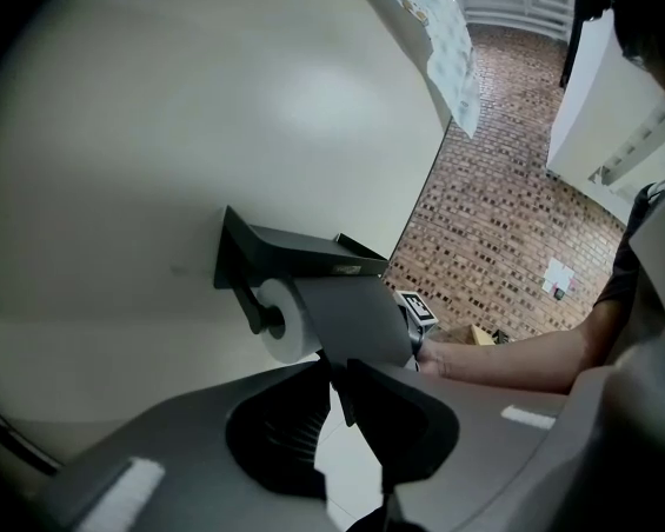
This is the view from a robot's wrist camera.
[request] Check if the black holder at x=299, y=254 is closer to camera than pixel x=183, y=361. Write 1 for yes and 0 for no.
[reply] 1
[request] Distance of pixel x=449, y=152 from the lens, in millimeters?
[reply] 1945 millimeters.
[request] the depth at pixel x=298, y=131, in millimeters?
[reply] 170 millimeters.
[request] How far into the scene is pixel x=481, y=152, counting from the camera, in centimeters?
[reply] 167.3 centimeters.
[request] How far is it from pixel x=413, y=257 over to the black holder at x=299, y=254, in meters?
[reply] 2.217 meters.
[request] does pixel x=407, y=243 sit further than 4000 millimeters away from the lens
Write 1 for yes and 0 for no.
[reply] 0
